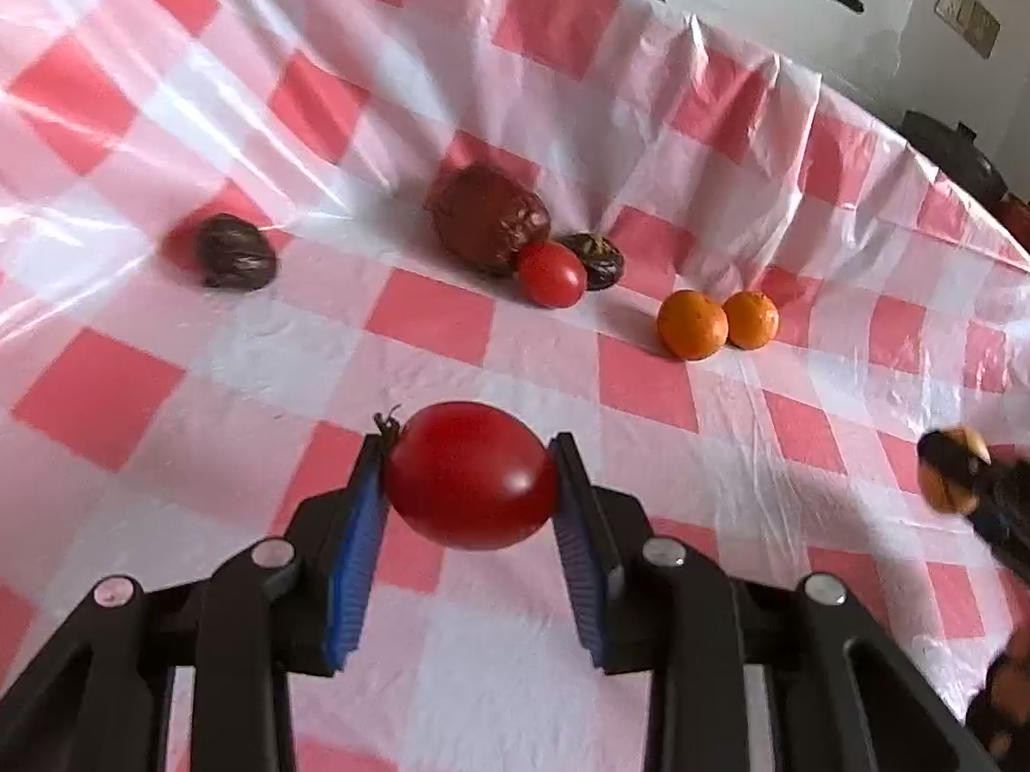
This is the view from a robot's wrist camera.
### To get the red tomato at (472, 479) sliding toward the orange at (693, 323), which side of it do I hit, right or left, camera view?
left

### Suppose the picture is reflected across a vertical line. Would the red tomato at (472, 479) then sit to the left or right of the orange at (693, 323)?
right

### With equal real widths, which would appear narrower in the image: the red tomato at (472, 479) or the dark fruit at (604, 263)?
the dark fruit

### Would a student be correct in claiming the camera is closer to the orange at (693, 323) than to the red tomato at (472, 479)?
no

